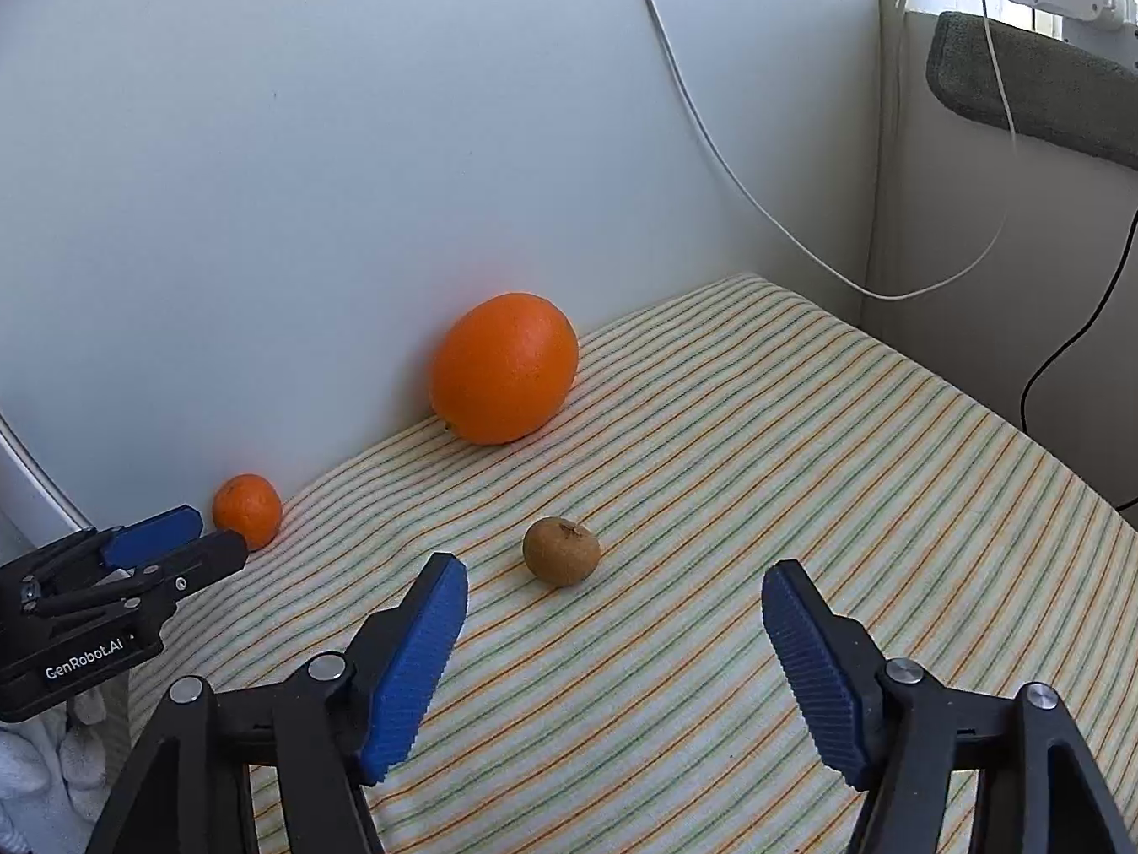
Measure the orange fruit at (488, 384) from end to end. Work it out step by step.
Actual span ≈ 7.2 cm
Edges: (449, 424), (560, 312)
Span in pixels = √((560 - 449)² + (424 - 312)²) = 158 px
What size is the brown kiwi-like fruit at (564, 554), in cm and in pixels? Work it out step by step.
Actual span ≈ 2.7 cm
Edges: (528, 530), (591, 572)
Span in pixels = √((591 - 528)² + (572 - 530)²) = 76 px
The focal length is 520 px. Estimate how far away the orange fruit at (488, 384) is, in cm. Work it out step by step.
Depth = focal length · actual span / span in pixels = 520 · 7.2 / 158 = 23.7 cm
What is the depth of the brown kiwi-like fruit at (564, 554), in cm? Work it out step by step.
Depth = focal length · actual span / span in pixels = 520 · 2.7 / 76 = 18.5 cm
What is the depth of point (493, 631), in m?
0.174
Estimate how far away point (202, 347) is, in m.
0.181
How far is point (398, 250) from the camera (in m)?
0.213
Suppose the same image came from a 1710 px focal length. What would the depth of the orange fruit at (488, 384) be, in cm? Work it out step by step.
Depth = focal length · actual span / span in pixels = 1710 · 7.2 / 158 = 77.9 cm
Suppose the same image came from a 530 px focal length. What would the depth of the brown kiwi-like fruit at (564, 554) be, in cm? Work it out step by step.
Depth = focal length · actual span / span in pixels = 530 · 2.7 / 76 = 18.8 cm
